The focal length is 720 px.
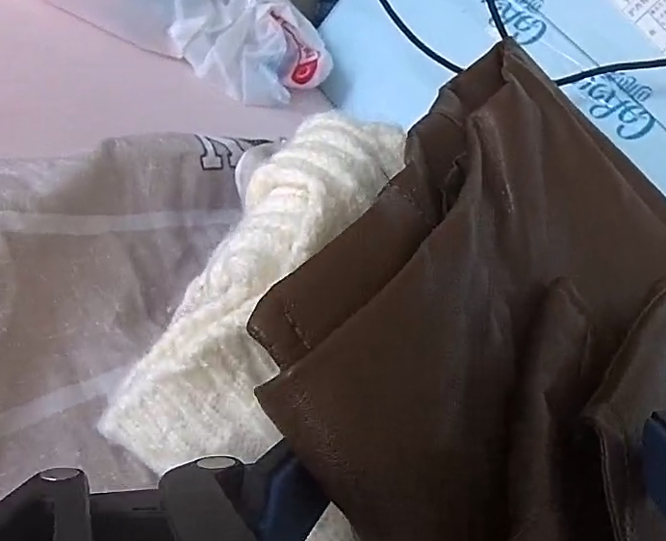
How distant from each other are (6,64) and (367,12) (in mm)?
256

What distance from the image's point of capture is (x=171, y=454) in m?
0.17

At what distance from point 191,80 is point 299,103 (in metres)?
0.08

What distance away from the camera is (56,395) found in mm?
173

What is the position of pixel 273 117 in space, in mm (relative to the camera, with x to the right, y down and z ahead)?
(-36, -88, 416)

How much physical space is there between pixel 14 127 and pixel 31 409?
14.6 cm

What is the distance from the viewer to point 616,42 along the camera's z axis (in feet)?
1.20

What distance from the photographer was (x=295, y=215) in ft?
0.57

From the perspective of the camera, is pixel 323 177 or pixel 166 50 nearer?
pixel 323 177

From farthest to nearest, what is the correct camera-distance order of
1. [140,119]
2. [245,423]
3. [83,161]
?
[140,119] > [83,161] > [245,423]

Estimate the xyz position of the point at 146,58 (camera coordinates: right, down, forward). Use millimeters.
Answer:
(-105, -112, 372)

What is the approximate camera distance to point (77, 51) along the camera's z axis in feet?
1.09

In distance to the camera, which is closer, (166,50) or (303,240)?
(303,240)

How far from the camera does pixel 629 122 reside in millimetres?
364

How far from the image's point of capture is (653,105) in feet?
1.17

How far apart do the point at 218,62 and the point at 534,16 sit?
0.610ft

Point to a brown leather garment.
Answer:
(493, 323)

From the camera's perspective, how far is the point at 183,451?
0.538ft
